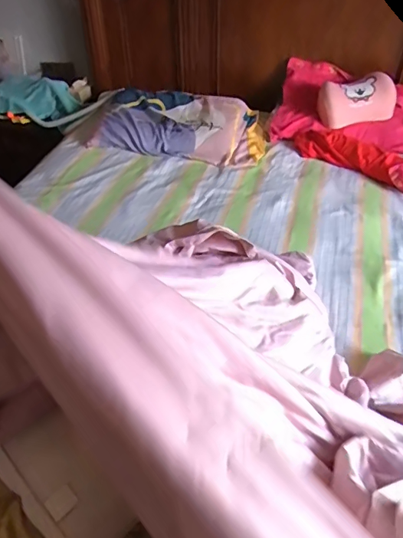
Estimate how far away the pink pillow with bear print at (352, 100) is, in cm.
169.9
